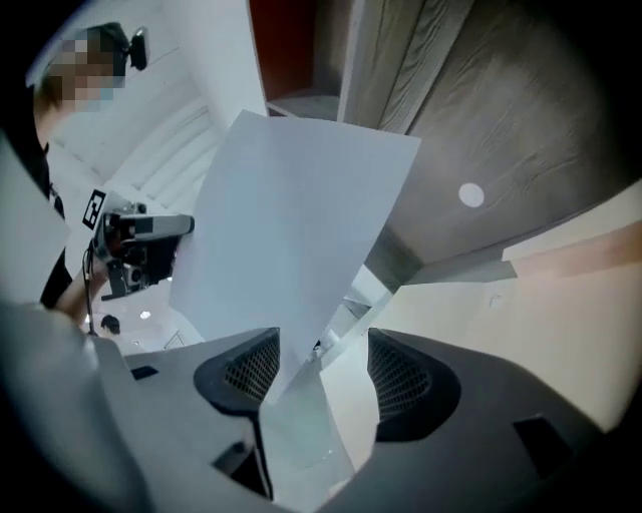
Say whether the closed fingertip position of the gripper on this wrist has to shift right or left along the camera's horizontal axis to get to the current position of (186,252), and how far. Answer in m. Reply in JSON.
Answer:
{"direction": "left", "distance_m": 0.168}

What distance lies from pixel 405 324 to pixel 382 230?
1.052ft

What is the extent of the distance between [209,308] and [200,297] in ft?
0.064

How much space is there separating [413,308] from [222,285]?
1.134 ft

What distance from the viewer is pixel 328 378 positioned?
0.298 metres

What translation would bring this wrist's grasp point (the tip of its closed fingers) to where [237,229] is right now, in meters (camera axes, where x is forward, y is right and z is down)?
(0.035, -0.076, -0.080)

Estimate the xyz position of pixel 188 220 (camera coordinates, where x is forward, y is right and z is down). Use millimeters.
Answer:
(152, -164, -44)

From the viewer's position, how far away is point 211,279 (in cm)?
15.4

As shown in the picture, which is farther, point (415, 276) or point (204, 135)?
point (204, 135)

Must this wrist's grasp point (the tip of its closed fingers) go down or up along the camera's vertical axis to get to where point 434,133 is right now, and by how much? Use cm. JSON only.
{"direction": "up", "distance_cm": 25.9}

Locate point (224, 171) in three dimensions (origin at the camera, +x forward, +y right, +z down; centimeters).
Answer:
(14.7, -11.1, -9.9)

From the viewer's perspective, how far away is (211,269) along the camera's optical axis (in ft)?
0.502

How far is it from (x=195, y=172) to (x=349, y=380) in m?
2.447

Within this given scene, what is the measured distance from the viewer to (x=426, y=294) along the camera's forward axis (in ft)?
0.900

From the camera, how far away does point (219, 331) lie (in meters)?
0.153

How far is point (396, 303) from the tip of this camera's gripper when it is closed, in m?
0.325

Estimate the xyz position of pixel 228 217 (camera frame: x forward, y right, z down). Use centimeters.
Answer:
(14.5, -9.7, -4.1)

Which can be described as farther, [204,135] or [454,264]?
[204,135]

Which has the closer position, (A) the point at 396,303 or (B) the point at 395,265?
(A) the point at 396,303

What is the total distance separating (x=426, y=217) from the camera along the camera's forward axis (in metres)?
0.318

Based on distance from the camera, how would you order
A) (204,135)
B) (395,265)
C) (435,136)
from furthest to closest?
(204,135) → (395,265) → (435,136)

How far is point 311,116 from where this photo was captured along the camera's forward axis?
0.216 meters

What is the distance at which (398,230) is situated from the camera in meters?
0.433

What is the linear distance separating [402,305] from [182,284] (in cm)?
42.5

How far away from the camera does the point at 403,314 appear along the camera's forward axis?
0.968ft

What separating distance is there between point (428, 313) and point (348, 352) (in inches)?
8.09

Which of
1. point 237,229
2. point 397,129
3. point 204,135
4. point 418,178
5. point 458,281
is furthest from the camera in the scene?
point 204,135
